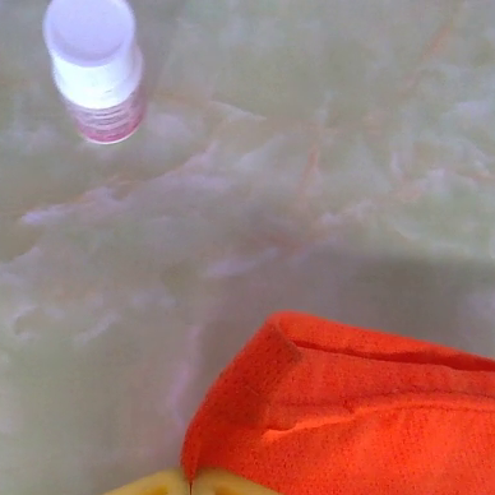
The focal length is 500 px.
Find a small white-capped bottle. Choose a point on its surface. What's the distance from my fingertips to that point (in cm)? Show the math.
Where the fingertips would meet: pixel (190, 462), depth ≈ 9.5 cm
Small white-capped bottle: pixel (96, 70), depth ≈ 14.0 cm
Forward = object depth - fingertip depth = 14.0 - 9.5 = 4.5 cm
Right of the fingertips ≈ -2.6 cm
Down from the fingertips ≈ -9.6 cm
Distance = √(forward² + right² + down²) = √(4.5² + (-2.6)² + (-9.6)²) = 10.9 cm
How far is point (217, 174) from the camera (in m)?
0.19
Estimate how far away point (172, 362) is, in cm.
18.2
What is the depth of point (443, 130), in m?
0.20
